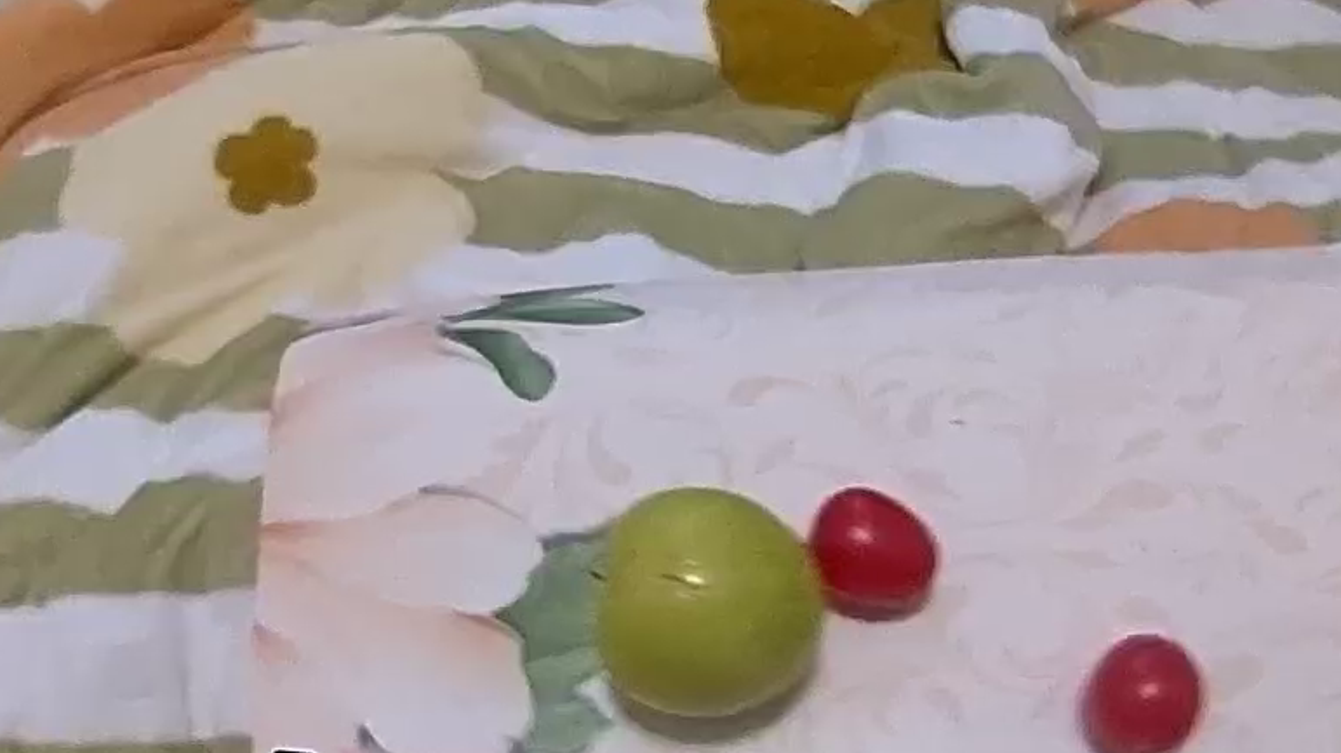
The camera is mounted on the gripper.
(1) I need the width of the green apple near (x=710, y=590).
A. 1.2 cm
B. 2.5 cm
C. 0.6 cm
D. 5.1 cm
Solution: D.
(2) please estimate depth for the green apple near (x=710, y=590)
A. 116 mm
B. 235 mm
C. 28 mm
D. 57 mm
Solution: B.
